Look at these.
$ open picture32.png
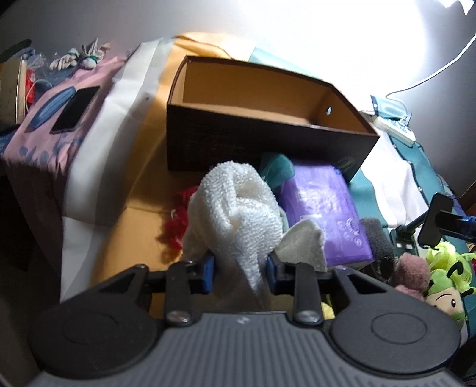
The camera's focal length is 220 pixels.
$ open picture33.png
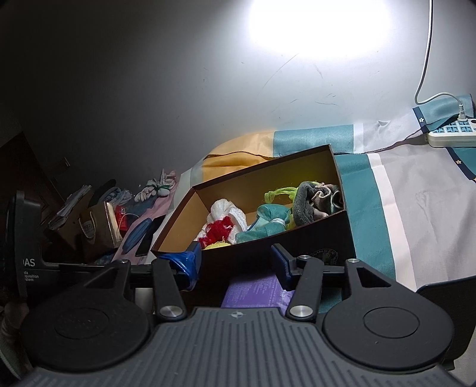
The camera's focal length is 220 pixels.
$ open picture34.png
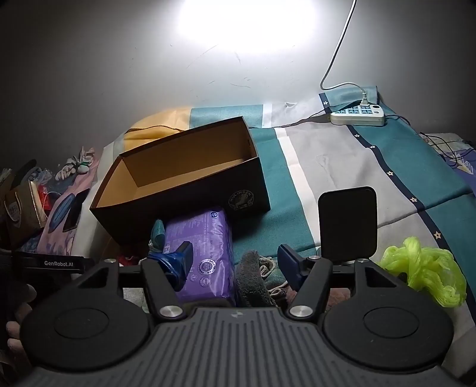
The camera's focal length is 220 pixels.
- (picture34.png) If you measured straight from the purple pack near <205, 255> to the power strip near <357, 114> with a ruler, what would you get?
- 55.5 cm.
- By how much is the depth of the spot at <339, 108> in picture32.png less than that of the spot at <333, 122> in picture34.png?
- 17.6 cm.
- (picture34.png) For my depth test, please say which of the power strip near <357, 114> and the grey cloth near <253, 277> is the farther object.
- The power strip.
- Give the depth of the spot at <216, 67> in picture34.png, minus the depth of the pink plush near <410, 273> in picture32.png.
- 39.2 cm.
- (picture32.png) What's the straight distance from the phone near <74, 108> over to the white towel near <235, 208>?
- 50.5 cm.
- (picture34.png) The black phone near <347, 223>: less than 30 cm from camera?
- Yes.
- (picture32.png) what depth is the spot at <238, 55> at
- 53.0 cm.
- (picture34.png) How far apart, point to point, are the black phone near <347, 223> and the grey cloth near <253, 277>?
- 12.1 cm.
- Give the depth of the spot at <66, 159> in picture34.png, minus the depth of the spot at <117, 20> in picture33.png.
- 24.7 cm.
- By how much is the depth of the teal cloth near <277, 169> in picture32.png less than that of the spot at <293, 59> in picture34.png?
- 33.1 cm.
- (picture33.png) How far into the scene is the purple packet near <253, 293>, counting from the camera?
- 25.5 cm.
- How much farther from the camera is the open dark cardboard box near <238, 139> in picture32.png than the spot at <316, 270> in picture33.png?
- 18.2 cm.
